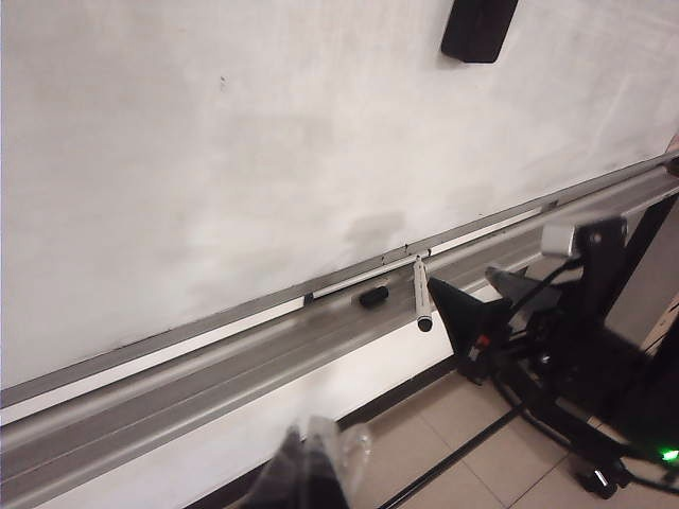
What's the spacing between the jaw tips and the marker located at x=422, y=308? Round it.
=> Roughly 44 cm
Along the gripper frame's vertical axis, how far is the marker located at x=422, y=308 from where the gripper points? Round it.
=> Down by 22 cm
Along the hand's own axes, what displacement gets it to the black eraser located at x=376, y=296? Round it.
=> Right by 4 cm, down by 22 cm, forward by 38 cm
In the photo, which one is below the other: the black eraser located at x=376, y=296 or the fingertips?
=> The fingertips
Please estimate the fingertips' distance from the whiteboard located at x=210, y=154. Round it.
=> Roughly 28 cm
